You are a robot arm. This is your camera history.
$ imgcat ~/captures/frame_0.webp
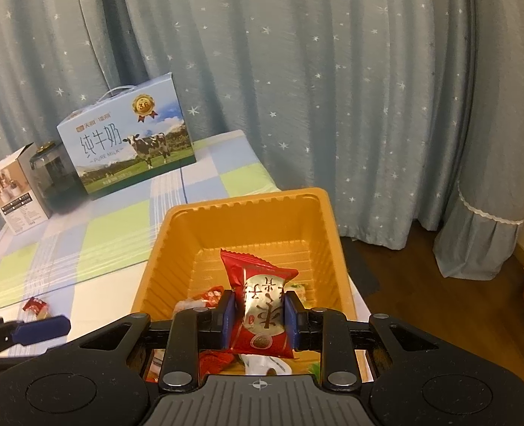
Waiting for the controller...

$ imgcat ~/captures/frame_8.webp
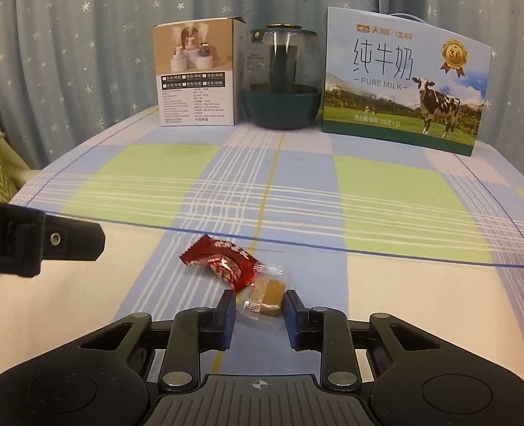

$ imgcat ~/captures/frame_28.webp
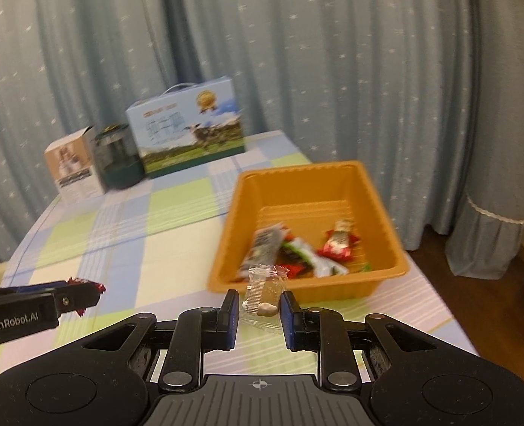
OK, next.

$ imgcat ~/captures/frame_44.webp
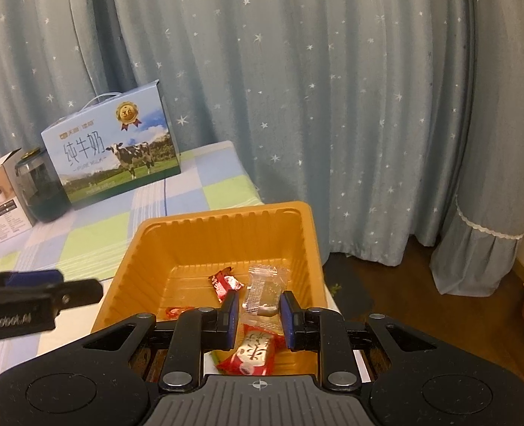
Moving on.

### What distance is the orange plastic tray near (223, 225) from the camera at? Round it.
34 centimeters.

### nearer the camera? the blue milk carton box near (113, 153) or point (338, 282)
Pretty sure it's the blue milk carton box near (113, 153).

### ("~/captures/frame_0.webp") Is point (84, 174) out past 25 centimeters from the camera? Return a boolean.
true

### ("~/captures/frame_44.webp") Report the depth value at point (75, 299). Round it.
Roughly 14 centimeters.

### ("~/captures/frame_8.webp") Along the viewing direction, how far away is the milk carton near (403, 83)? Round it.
About 35 centimeters from the camera.

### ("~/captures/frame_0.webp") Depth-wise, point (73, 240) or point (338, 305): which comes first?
Pretty sure it's point (338, 305).

